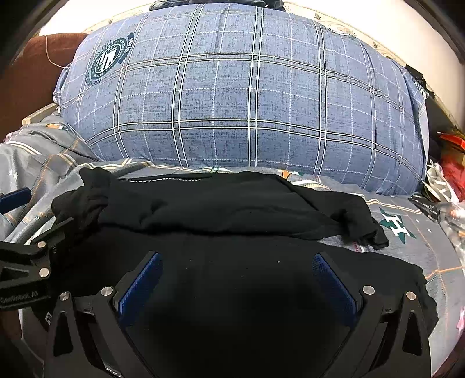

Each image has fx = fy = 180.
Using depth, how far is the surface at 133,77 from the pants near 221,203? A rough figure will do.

~372 millimeters.

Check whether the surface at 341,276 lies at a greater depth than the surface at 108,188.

No.

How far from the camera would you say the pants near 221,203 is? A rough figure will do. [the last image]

~174 millimeters.

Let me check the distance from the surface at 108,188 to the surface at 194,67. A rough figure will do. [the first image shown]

~293 millimeters.

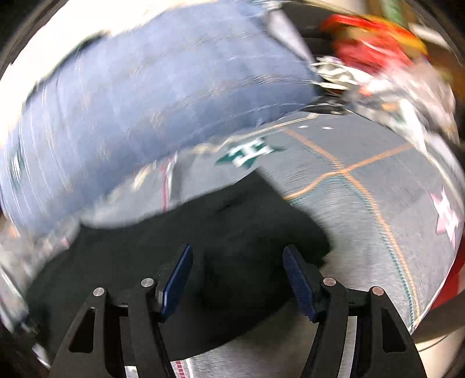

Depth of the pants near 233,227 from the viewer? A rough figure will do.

~141 millimeters.

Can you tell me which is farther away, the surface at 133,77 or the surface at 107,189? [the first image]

The surface at 133,77.

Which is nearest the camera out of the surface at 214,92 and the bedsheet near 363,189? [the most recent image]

The bedsheet near 363,189.

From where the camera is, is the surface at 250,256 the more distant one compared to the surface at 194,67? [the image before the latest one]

No.

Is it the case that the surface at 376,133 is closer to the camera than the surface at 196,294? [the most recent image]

No.

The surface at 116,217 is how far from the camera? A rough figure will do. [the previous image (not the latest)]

~160 millimeters.

